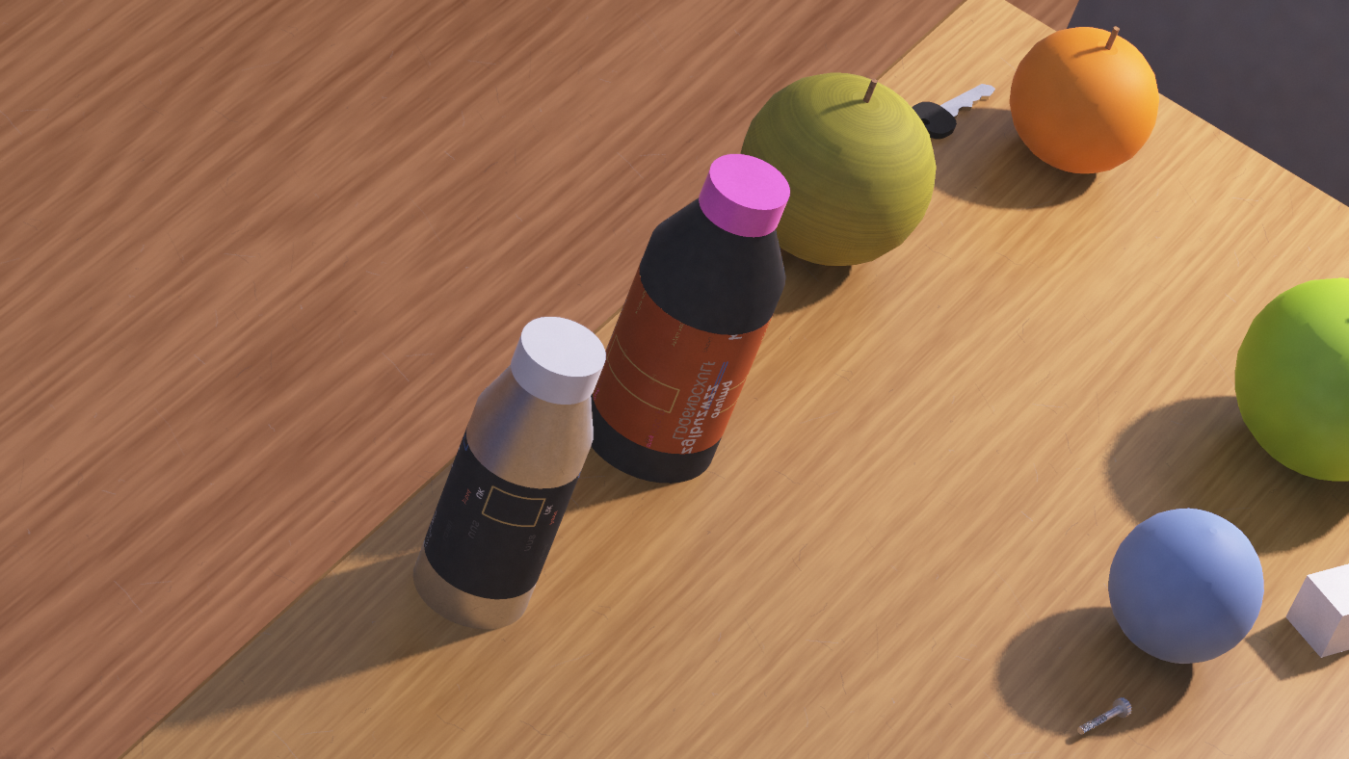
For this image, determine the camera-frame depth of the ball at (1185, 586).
It's roughly 2.02 m from the lens.
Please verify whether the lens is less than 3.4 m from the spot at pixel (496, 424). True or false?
True.
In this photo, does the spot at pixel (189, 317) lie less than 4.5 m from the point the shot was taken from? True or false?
True.
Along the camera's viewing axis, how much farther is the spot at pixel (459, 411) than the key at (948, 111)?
Depth difference is 0.94 m.
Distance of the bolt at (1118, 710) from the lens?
About 2.02 m.
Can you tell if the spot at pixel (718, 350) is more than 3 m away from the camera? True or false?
False.
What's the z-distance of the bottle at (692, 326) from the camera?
I'd estimate 2.00 m.
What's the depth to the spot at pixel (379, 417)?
The camera is 3.19 m from the spot at pixel (379, 417).
